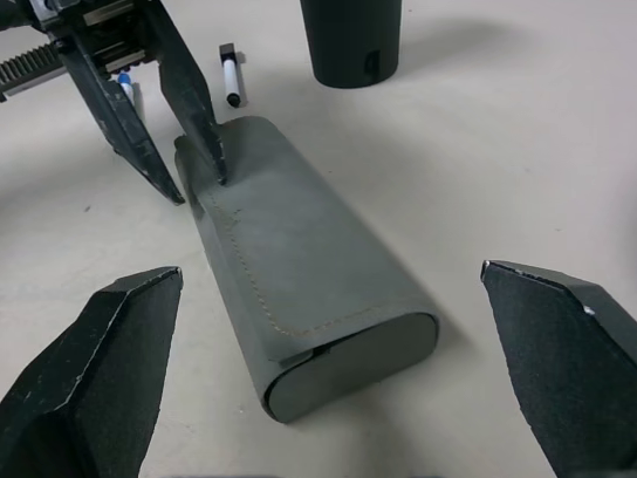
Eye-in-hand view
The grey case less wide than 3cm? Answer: nope
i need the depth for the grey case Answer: about 14.2cm
